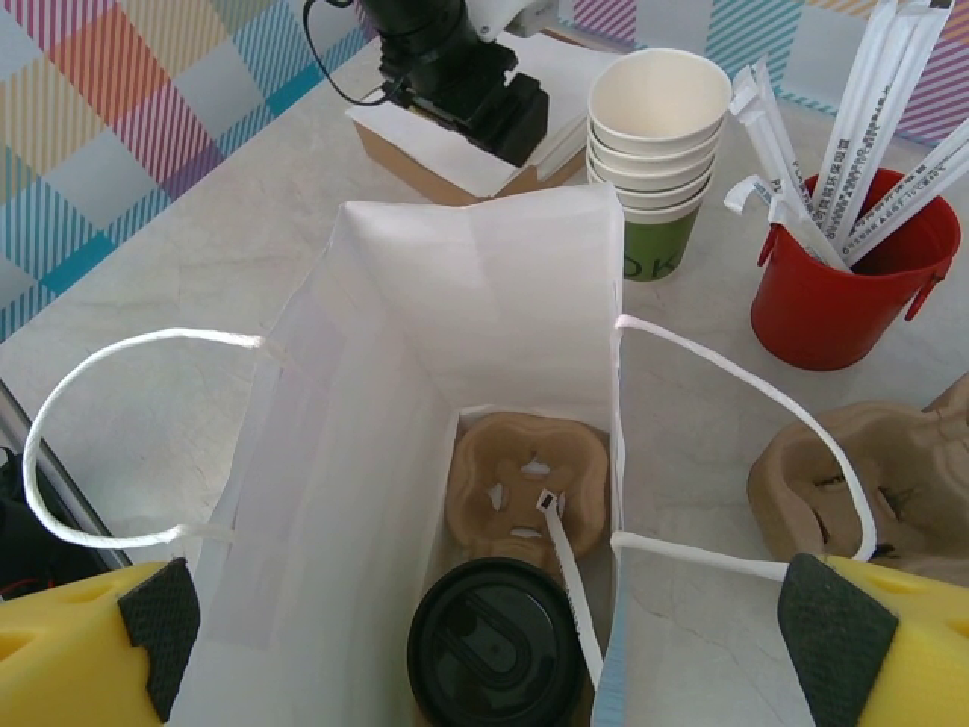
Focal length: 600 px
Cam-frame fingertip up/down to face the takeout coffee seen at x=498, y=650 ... down
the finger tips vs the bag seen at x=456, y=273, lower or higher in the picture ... lower
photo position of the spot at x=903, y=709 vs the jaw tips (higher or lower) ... lower
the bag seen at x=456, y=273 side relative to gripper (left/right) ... left
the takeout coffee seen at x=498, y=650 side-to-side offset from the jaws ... right by 0.8 cm
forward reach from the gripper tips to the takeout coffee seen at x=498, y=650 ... 12.6 cm
